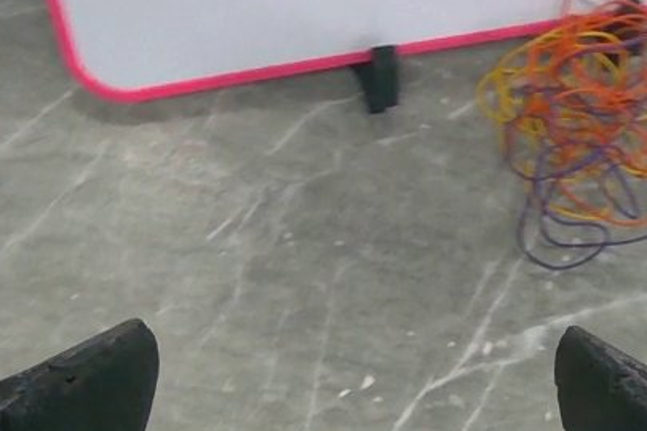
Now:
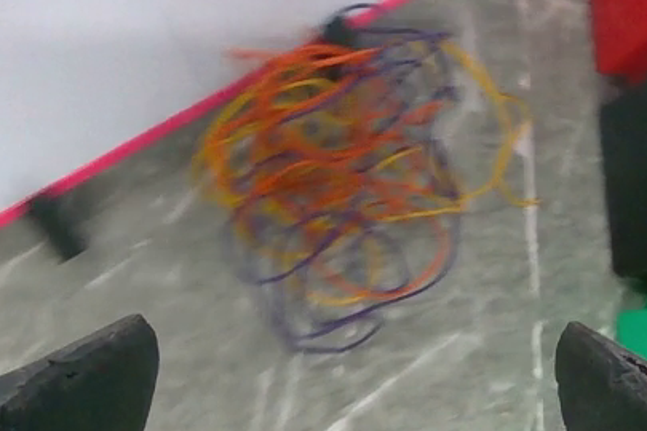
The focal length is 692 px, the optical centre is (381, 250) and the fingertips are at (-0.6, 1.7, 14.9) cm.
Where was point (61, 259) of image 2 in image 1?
[364, 114]
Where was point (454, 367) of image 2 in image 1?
[642, 322]
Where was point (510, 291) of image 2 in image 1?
out of view
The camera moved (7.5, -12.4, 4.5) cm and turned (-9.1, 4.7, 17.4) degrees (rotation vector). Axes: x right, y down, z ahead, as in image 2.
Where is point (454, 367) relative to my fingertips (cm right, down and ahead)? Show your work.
In image 1: (642, 322)
Lens distortion: small
Corrected for the turn = (642, 322) rotated by (9.1, -4.7, -17.4) degrees = (574, 142)
Parallax in y = 142 - 367 = -225 px
Pixels from centre = 142 - 250 = -108 px
Depth = (focal length * move down - pixels from centre * move ahead) / parallax = (692 * (-12.4) - (-108) * 4.5) / (-225) = (-8580.8 - (-486)) / (-225) = -8094.8 / (-225) = 36.0 cm
Right of the camera = (x - centre x) * depth / focal length = (454 - 381) * 36.0 / 692 = 3.8 cm
Down from the camera = (y - centre y) * depth / focal length = (367 - 250) * 36.0 / 692 = 6.1 cm
Offset = (right, down, depth) - fingertips = (3.8, 6.1, 36.0) - (-0.6, 1.7, 14.9) = (4.4, 4.4, 21.1) cm
If I closed now, would that point be between the fingertips? no
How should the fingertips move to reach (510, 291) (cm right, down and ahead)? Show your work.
In image 1: out of view, so can't triangulate
Estimated depth ~ 37.3 cm
Right of the camera = (x - centre x) * depth / focal length = (510 - 381) * 37.3 / 692 = 7.0 cm
Down from the camera = (y - centre y) * depth / focal length = (291 - 250) * 37.3 / 692 = 2.2 cm
Offset = (right, down, depth) - fingertips = (7.0, 2.2, 37.3) - (-0.6, 1.7, 14.9) = (7.6, 0.5, 22.4) cm
If I closed now, would that point be between the fingertips? no
